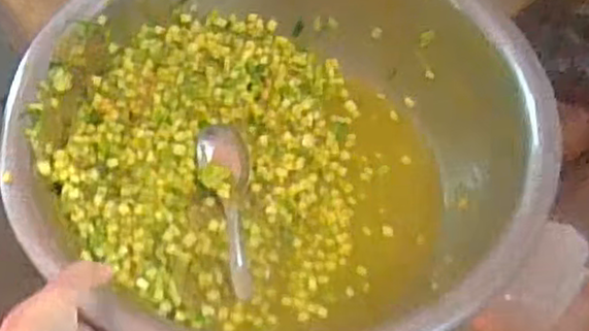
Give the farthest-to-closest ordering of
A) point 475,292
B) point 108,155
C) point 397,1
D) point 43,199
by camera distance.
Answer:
point 397,1 > point 108,155 > point 43,199 > point 475,292

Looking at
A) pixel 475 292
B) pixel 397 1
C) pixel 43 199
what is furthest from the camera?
pixel 397 1

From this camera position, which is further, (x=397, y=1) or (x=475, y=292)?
(x=397, y=1)

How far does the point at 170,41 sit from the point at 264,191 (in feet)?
0.569

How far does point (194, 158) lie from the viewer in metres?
0.666

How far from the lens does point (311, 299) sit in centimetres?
60.8

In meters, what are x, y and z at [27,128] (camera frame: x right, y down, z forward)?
(-0.212, -0.029, 0.576)

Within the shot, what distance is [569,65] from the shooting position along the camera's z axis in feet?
2.502

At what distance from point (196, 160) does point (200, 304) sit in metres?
0.136

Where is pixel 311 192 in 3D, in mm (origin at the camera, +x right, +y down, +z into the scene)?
(14, 24, 657)

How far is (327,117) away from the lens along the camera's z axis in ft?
2.377

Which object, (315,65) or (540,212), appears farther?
(315,65)

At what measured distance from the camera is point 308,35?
2.465ft

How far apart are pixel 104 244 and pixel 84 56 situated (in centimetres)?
17.3

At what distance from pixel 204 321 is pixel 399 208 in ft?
0.655

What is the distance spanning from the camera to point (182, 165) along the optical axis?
0.660 m

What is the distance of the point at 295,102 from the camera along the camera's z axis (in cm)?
70.3

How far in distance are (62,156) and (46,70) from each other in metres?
0.074

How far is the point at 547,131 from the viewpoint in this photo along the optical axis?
573mm

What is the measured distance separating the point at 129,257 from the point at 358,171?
8.79 inches

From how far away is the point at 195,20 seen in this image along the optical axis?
713 mm

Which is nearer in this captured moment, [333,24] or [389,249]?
[389,249]

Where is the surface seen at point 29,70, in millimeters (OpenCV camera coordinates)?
(-220, -79, 603)
